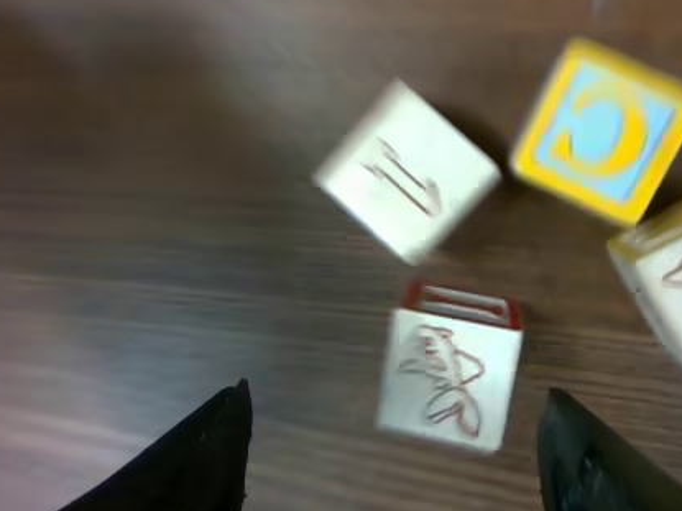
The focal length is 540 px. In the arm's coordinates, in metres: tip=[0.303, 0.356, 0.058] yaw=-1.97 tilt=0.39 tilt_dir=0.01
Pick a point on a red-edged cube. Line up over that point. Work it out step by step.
Red-edged cube: pixel (447, 368)
Where the gripper would land: (415, 358)
Gap right in the image ~ 0.007 m
Gap up in the image ~ -0.002 m
Image right, in the arm's axes = (cos(yaw), sin(yaw)) = (cos(-1.97), sin(-1.97)) = (-0.389, -0.921)
Image up, in the arm's axes = (-sin(yaw), cos(yaw)) = (0.921, -0.389)
Move = gap right * image right + gap up * image up = 0.007 * (-0.389, -0.921) + (-0.002) * (0.921, -0.389) = (-0.005, -0.006) m
Goal = tip + move = (0.303, 0.356) + (-0.005, -0.006) = (0.298, 0.350) m
Length of the move = sqrt((-0.005)**2 + (-0.006)**2) = 0.008 m
Lined up to begin with (within 0.02 m)? 0.008 < 0.02, so yes
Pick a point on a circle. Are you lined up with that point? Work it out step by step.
Circle: pixel (605, 130)
Where the gripper would land: (415, 358)
Gap right in the image ~ 0.041 m
Gap up in the image ~ 0.052 m
Image right, in the arm's axes = (cos(yaw), sin(yaw)) = (cos(-1.97), sin(-1.97)) = (-0.389, -0.921)
Image up, in the arm's axes = (-sin(yaw), cos(yaw)) = (0.921, -0.389)
Move = gap right * image right + gap up * image up = 0.041 * (-0.389, -0.921) + 0.052 * (0.921, -0.389) = (0.032, -0.058) m
Goal = tip + move = (0.303, 0.356) + (0.032, -0.058) = (0.335, 0.298) m
Length of the move = sqrt(0.032**2 + (-0.058)**2) = 0.066 m
Lined up (within 0.02 m)? 0.066 >= 0.02, so no
